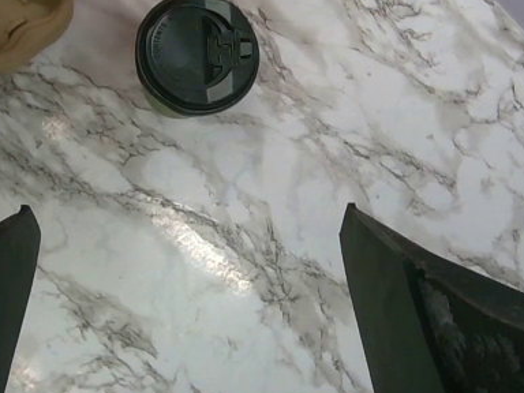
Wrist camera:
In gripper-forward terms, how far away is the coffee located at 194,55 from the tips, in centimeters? Approximately 21.3 cm.
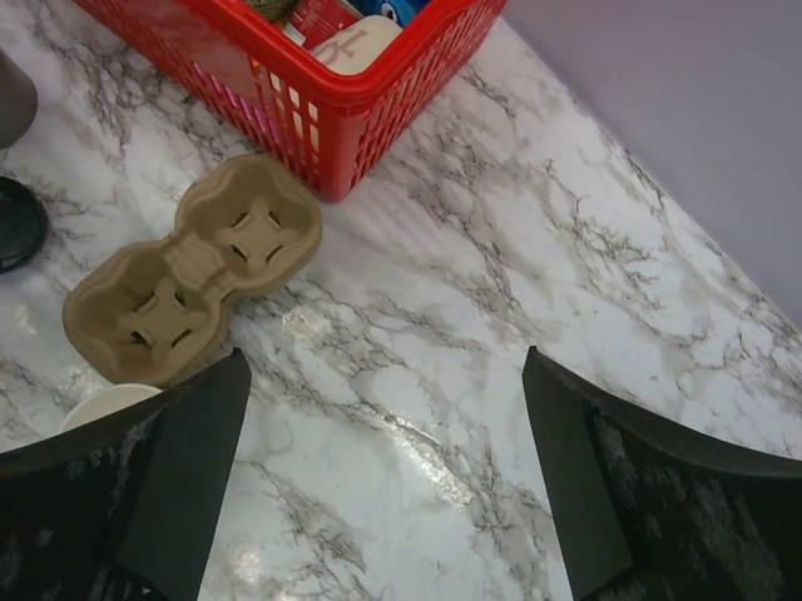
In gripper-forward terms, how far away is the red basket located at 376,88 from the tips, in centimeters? Approximately 16.8 cm.
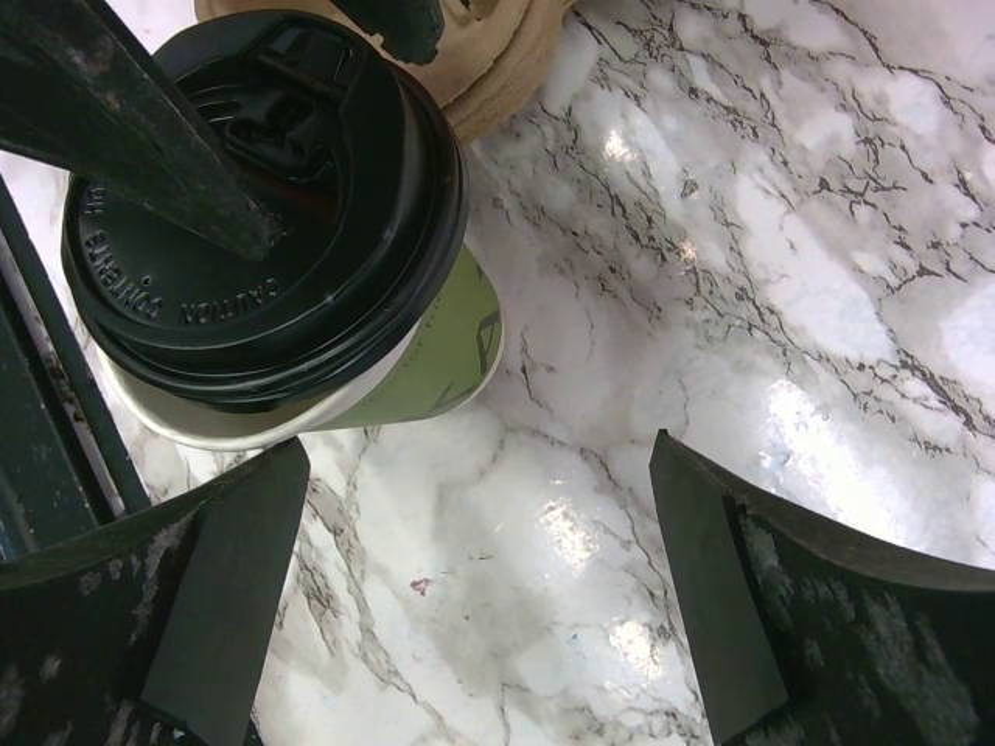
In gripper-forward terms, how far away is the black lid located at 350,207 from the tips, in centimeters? Approximately 1.7 cm.
